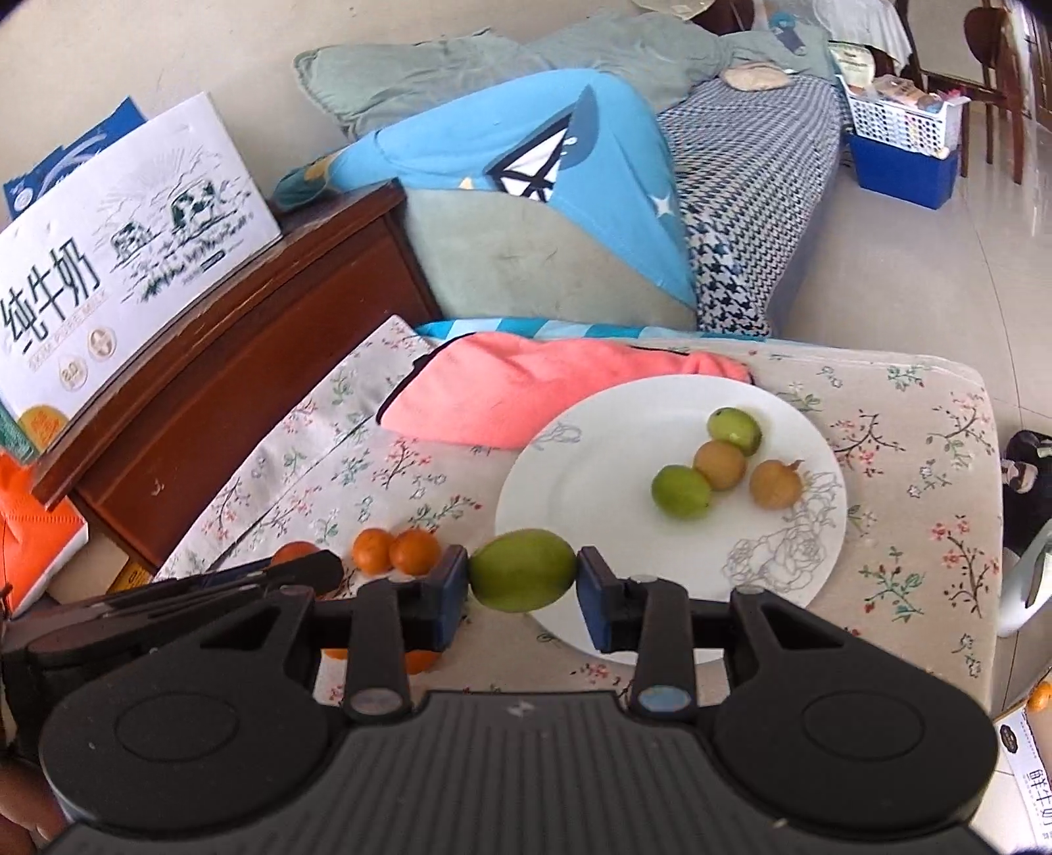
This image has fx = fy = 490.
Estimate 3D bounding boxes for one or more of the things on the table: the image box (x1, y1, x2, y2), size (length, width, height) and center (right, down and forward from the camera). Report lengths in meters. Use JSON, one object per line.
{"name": "small orange fruit", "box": [350, 528, 394, 575], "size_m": [0.032, 0.022, 0.024], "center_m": [-0.098, 0.085, 0.307]}

